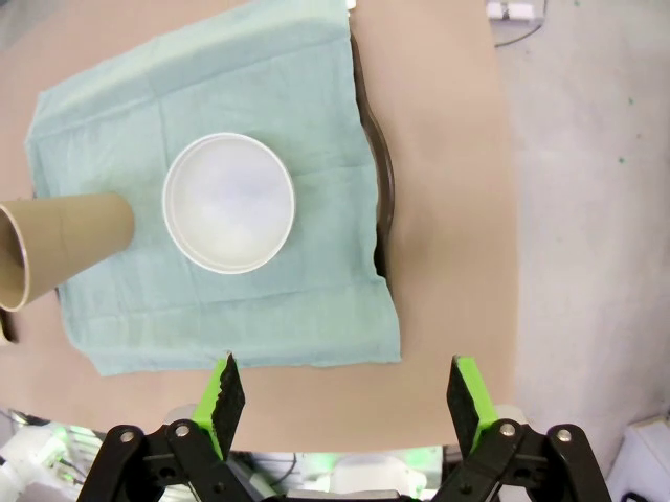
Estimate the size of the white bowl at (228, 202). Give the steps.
Real size ≈ 11.9 cm
Edges: (228, 133), (228, 273)
Size in the image = 273 - 133 = 140 px
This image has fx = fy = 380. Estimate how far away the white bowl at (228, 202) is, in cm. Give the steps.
Distance from the camera = focal length × real size / size in the image = 380 × 11.9 / 140 = 32.3 cm
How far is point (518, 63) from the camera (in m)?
1.069
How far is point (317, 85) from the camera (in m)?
0.307
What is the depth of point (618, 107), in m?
1.045
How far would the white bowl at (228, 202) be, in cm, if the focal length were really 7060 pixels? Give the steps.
Distance from the camera = focal length × real size / size in the image = 7060 × 11.9 / 140 = 600.1 cm
